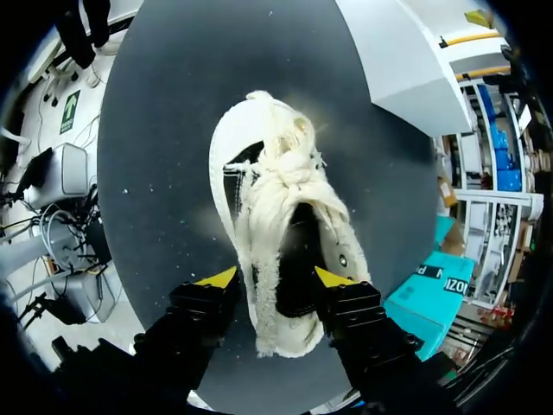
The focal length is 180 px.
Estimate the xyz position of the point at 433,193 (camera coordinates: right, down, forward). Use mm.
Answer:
(412, -33, 354)

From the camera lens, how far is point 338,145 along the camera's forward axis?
21.1cm

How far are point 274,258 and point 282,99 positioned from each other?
165mm

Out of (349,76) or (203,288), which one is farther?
(349,76)

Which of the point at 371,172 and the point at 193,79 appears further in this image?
the point at 371,172

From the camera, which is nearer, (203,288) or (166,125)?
(203,288)

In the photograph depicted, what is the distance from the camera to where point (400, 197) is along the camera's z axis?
277 mm

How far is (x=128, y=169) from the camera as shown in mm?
124

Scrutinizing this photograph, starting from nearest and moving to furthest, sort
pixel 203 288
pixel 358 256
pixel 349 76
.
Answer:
1. pixel 203 288
2. pixel 358 256
3. pixel 349 76

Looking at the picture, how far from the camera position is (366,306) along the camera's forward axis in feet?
0.223

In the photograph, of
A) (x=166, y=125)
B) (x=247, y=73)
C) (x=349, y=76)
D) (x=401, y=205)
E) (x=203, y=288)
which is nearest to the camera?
(x=203, y=288)

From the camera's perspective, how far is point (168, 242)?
145 mm

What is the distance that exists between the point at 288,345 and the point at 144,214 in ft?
0.647

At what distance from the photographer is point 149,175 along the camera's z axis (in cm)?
13.4

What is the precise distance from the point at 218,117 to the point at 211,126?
0.012 m

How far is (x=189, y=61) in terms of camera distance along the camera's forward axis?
0.435 ft

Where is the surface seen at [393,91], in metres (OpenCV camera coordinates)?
(0.173, -0.171, 0.193)

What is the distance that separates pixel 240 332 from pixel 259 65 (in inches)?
12.33

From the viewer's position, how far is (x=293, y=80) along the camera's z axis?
0.591 feet

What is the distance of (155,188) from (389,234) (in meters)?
0.335

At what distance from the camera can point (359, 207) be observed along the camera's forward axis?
232 mm

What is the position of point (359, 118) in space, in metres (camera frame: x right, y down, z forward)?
(0.119, -0.127, 0.225)

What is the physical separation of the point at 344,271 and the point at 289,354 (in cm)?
13.0
